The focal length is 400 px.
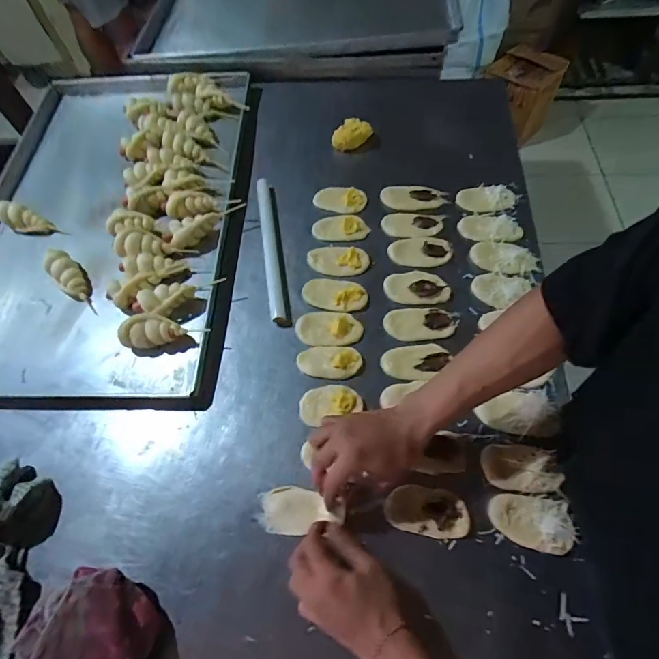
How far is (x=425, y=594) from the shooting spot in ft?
1.480

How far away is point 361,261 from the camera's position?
636 mm

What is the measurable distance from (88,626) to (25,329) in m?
0.458

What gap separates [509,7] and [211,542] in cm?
206.1

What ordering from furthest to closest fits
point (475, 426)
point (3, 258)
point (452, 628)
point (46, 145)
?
1. point (46, 145)
2. point (3, 258)
3. point (475, 426)
4. point (452, 628)

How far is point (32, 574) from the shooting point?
47.4 centimetres

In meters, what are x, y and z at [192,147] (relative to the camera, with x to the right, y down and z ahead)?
(-0.258, -0.344, 0.753)

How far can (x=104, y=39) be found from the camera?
1689 millimetres

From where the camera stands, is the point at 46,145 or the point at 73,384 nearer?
the point at 73,384

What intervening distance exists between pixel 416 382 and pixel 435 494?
14.7cm

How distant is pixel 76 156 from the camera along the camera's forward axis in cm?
83.2

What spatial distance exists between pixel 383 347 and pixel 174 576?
39.4 centimetres

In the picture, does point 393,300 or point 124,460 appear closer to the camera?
point 124,460

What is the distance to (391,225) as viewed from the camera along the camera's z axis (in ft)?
2.196

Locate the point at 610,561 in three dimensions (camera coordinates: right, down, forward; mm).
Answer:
(308, 254, 438)

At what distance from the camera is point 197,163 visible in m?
0.758

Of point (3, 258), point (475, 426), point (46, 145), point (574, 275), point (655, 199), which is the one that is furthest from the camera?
point (655, 199)

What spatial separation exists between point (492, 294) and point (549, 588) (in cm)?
37.5

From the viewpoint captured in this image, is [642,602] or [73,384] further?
[73,384]

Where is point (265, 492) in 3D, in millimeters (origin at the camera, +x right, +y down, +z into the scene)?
(-80, 204, 500)

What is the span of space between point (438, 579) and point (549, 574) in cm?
12.4

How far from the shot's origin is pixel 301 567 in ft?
1.372

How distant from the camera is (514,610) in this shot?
0.441m
